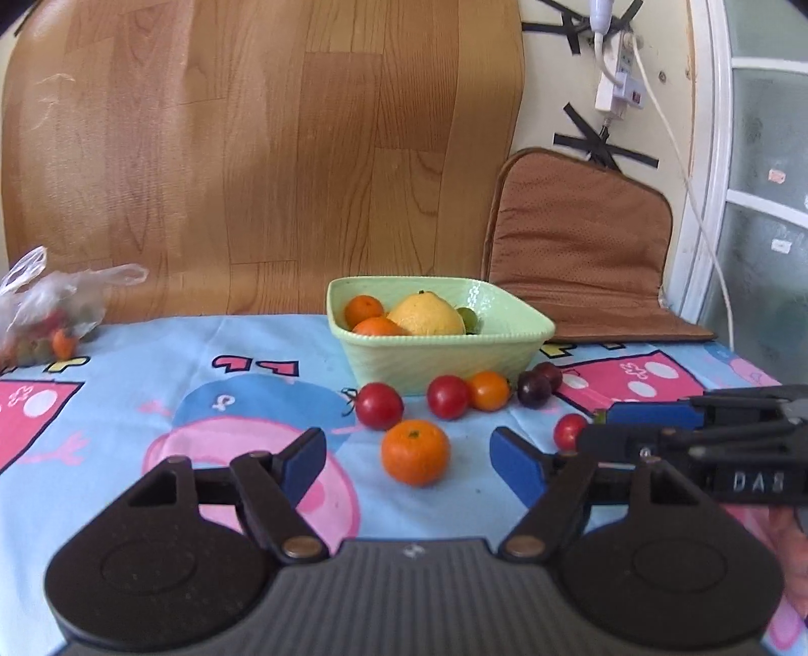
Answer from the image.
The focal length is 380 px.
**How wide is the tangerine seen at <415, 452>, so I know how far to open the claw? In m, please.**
About 0.036 m

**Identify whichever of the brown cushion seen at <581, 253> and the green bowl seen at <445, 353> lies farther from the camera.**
The brown cushion

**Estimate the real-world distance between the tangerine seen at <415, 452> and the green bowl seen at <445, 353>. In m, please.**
About 0.082 m

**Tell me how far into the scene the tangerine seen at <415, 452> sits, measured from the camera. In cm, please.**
About 18.3 cm

